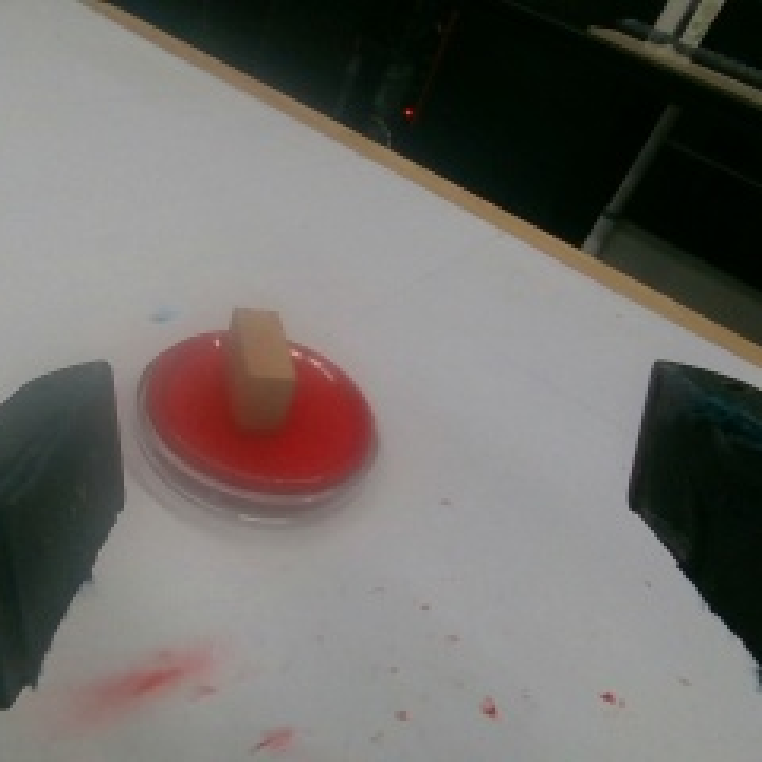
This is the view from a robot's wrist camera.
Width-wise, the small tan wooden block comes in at 2.0 cm.
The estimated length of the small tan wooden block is 3.8 cm.
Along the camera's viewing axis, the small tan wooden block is 20.4 cm out.
